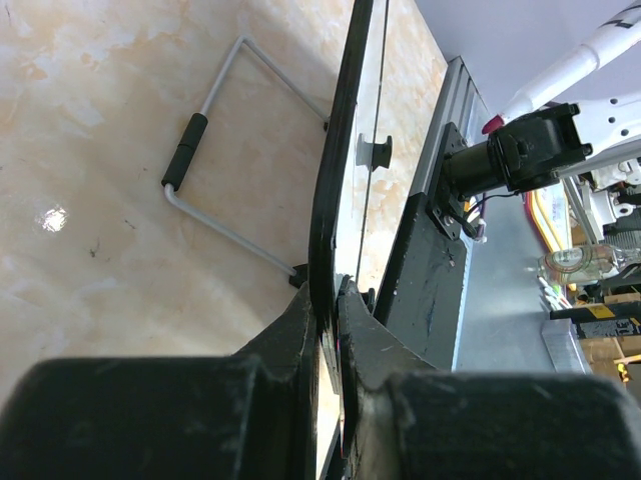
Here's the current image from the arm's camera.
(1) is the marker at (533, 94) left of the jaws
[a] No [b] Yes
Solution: [a] No
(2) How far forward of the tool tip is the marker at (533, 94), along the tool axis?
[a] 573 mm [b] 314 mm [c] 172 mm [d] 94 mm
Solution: [b] 314 mm
